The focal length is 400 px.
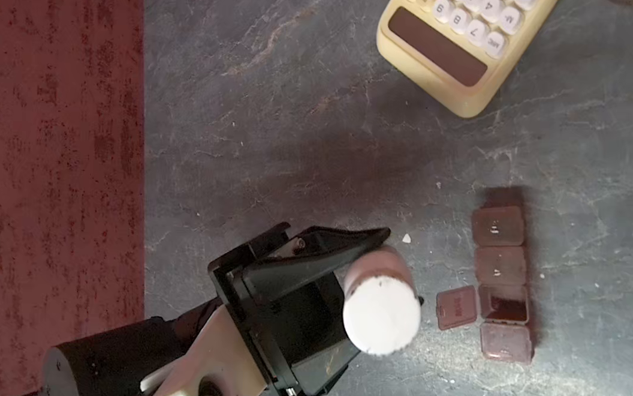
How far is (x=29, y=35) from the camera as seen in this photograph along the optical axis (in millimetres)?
662

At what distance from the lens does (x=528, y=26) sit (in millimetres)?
282

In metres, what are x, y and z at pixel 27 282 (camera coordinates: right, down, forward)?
(-0.424, 0.120, 0.684)

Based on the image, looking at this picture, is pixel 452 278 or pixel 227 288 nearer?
pixel 227 288

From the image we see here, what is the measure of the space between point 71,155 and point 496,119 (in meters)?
0.658

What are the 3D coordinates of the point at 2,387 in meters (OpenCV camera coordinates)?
(-0.452, 0.261, 0.673)

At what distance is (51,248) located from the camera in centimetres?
70.2

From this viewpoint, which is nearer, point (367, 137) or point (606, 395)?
point (606, 395)

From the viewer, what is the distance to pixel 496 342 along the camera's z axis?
0.302m

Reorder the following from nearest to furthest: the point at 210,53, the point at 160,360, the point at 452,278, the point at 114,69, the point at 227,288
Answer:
the point at 227,288, the point at 160,360, the point at 452,278, the point at 210,53, the point at 114,69

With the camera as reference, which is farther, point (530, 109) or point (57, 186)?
point (57, 186)

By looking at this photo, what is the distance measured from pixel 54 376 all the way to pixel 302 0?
0.391m

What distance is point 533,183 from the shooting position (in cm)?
29.9

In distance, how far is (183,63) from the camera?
0.634 m

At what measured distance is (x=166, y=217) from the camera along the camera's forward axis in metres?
0.686

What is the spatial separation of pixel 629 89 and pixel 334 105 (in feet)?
0.891

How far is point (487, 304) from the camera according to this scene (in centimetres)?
30.8

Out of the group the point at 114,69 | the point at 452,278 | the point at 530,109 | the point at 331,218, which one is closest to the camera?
the point at 530,109

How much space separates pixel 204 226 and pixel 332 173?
254mm

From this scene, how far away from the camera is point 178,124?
65.0 cm

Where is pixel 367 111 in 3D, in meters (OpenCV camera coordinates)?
(0.054, -0.082, 0.409)

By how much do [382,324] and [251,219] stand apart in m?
0.397

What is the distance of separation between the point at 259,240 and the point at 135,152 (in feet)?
1.950
